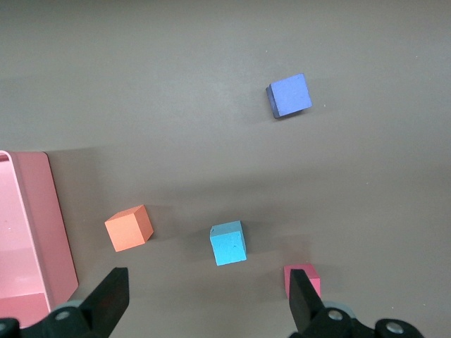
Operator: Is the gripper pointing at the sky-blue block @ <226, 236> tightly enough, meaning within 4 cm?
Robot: No
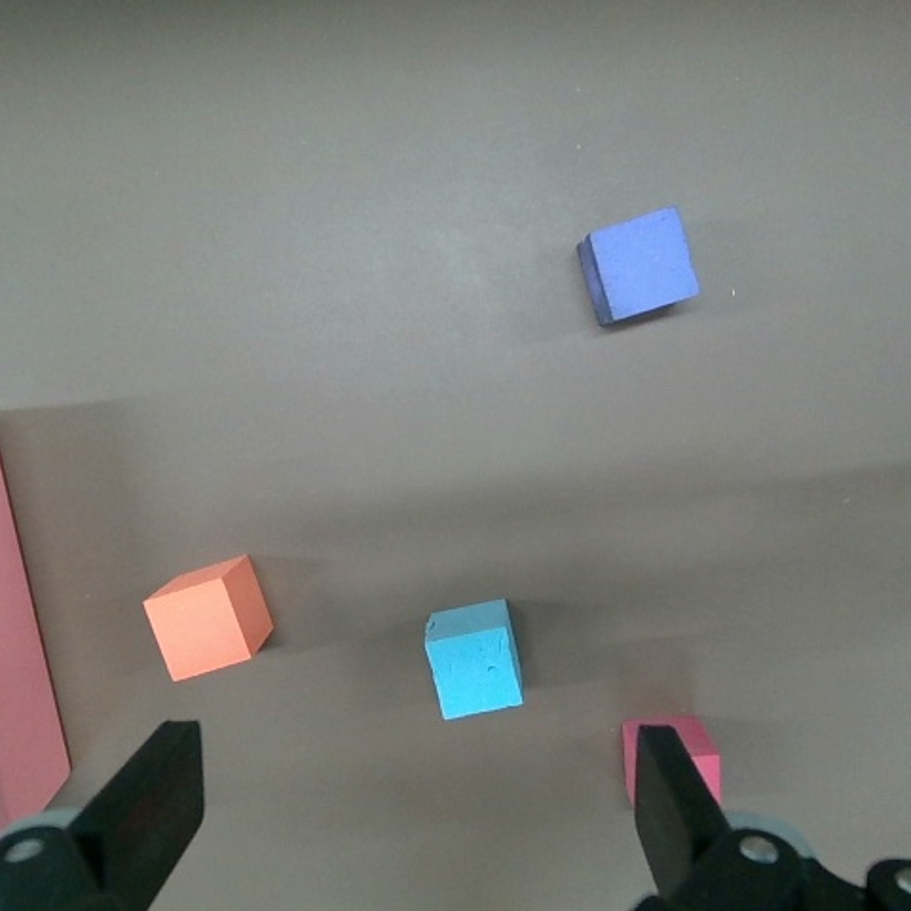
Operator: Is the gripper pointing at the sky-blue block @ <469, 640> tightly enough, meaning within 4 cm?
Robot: No
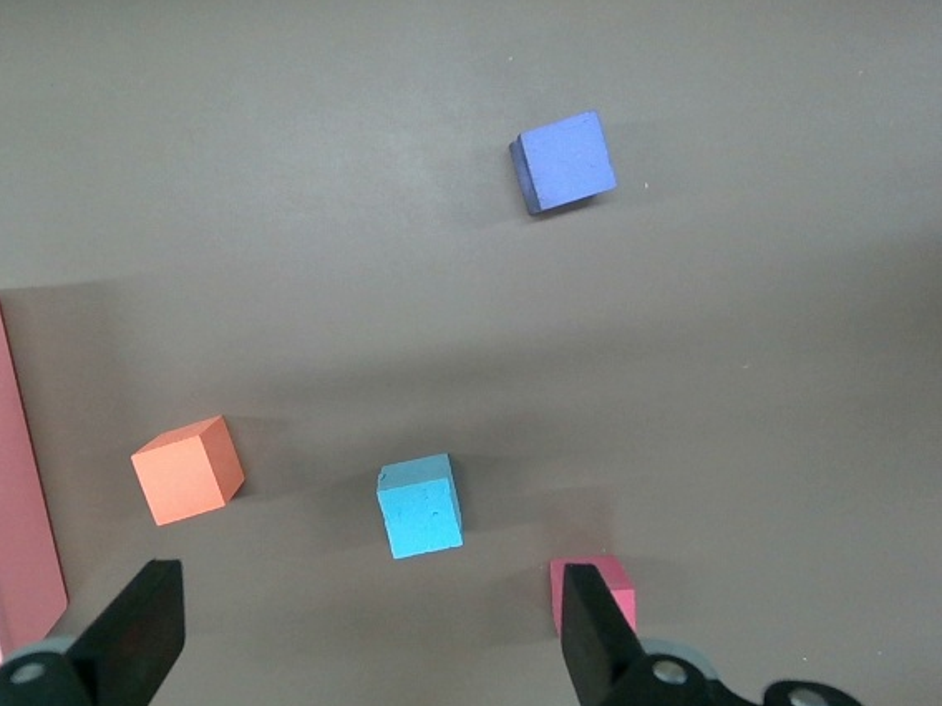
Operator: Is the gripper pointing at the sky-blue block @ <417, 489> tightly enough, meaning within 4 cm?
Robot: No
